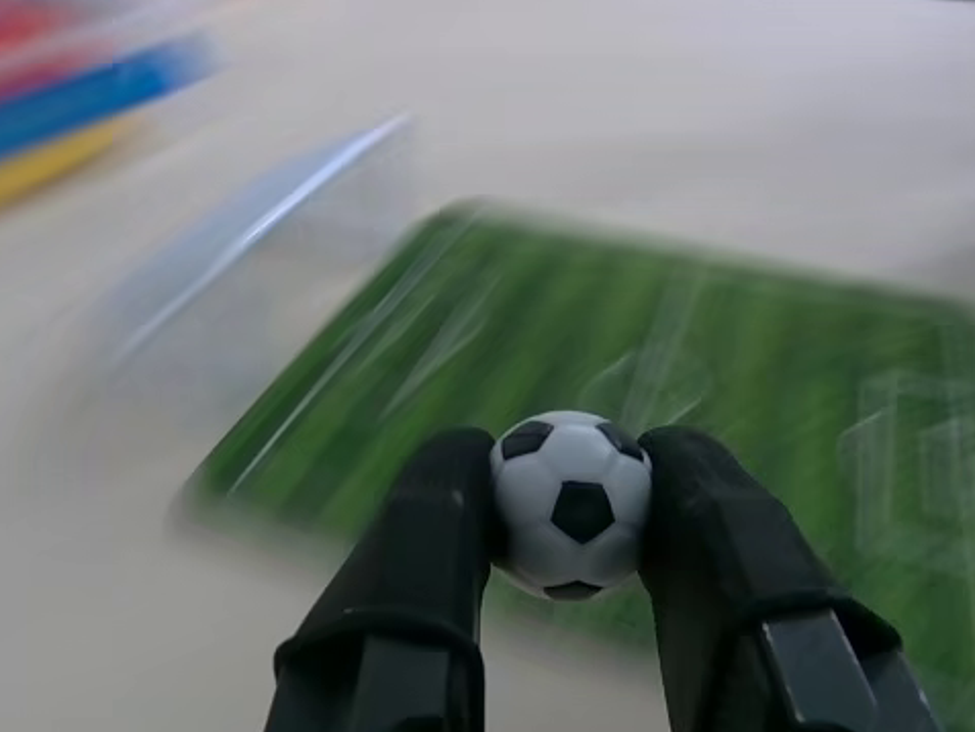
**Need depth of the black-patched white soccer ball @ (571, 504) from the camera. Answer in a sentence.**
In camera coordinates, the black-patched white soccer ball @ (571, 504) has a depth of 9 cm.

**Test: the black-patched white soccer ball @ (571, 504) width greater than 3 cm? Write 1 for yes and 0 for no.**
0

